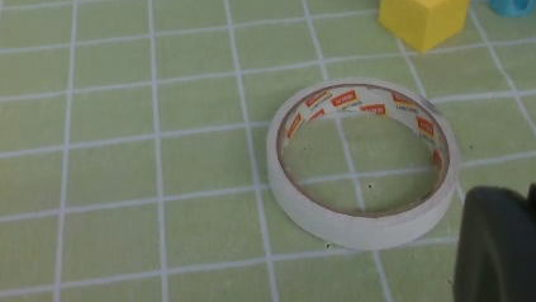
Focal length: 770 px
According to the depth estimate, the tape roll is 36cm from the camera.
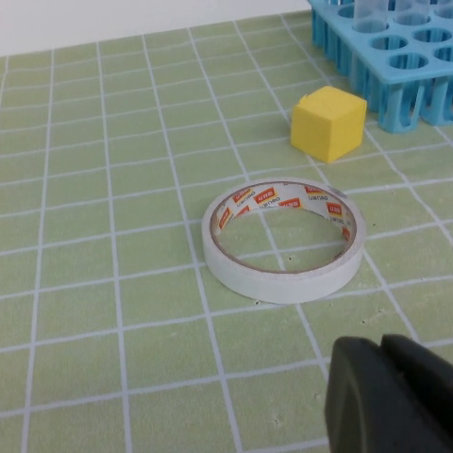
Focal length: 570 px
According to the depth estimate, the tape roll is 32cm from the camera.
